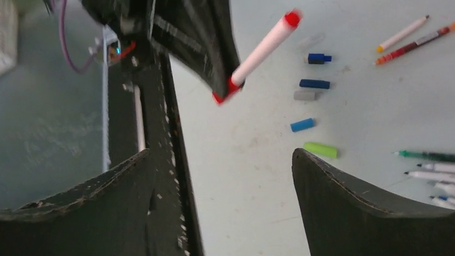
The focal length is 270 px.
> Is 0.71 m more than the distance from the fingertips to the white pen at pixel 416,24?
Yep
